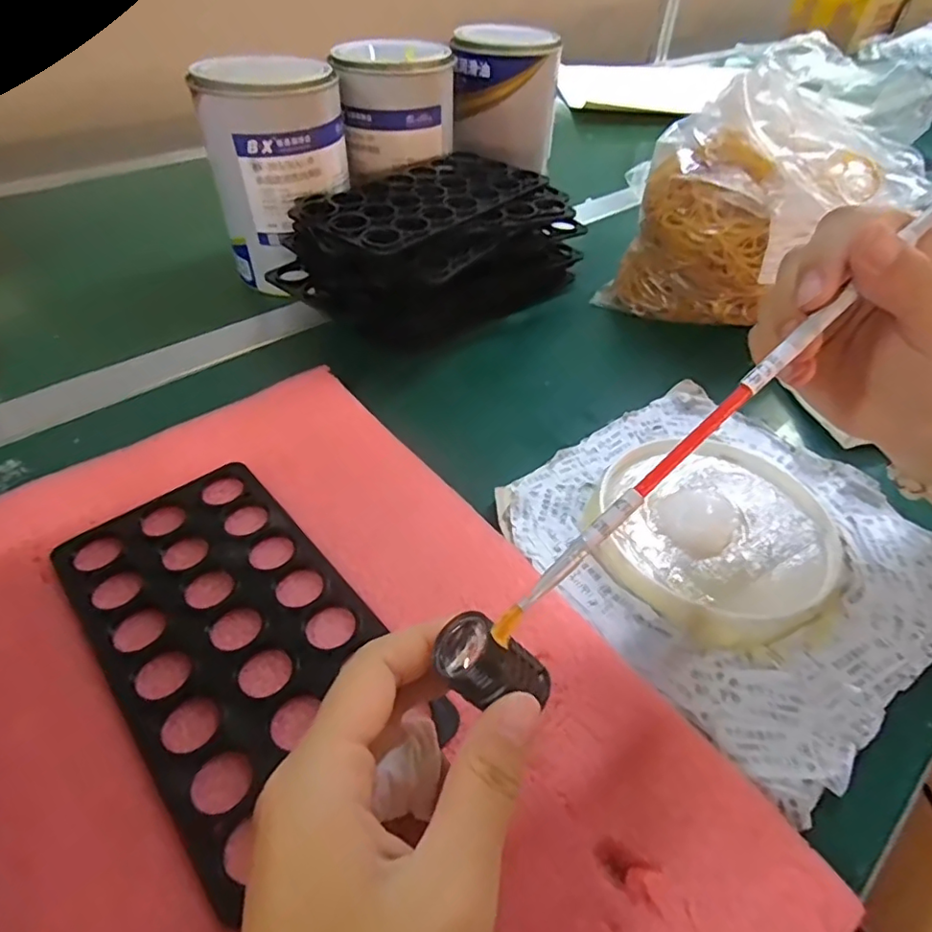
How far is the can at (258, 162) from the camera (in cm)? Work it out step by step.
Endpoints: (219, 57), (283, 295)
Actual size: about 20.0 cm
Size in the image = sqrt((283 - 219)^2 + (295 - 57)^2) = 246 px
Focal length: about 560 px
Distance = focal length * actual size / size in the image = 560 * 20.0 / 246 = 45.5 cm
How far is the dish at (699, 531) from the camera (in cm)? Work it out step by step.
Endpoints: (593, 556), (846, 556)
Actual size: about 13.4 cm
Size in the image = 846 - 593 = 253 px
Distance = focal length * actual size / size in the image = 560 * 13.4 / 253 = 29.7 cm
